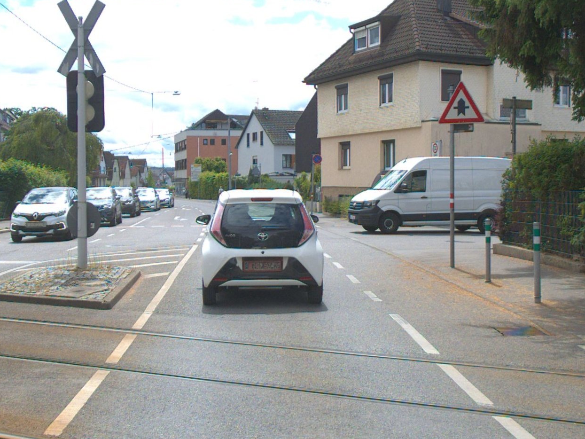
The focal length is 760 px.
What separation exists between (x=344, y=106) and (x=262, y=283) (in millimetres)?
30826

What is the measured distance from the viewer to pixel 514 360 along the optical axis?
7.13 m

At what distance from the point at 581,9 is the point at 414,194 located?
13.5 meters

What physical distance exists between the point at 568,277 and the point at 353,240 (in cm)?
1141

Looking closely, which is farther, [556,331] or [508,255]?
[508,255]

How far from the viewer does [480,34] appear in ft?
49.4

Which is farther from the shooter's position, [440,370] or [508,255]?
[508,255]

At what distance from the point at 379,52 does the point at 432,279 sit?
25035mm

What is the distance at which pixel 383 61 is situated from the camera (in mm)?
35175

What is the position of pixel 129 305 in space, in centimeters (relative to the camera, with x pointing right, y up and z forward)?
(-215, -108, 996)

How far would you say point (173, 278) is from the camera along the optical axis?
41.0 ft

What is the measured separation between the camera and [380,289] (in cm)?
1163

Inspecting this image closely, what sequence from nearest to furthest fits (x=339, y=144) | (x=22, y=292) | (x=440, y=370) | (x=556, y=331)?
(x=440, y=370)
(x=556, y=331)
(x=22, y=292)
(x=339, y=144)

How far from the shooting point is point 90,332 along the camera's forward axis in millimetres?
8199

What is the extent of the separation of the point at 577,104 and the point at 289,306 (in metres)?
6.83

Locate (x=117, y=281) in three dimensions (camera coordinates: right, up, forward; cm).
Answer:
(-268, -90, 1152)

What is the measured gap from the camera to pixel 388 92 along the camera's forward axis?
35923 millimetres

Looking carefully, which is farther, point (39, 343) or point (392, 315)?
point (392, 315)

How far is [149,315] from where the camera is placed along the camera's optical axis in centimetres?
931

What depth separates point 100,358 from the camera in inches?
277

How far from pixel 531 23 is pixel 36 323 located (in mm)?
10075

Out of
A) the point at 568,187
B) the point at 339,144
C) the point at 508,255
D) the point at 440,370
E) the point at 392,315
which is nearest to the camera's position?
the point at 440,370

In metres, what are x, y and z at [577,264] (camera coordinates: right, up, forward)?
(4.56, -0.68, 12.42)
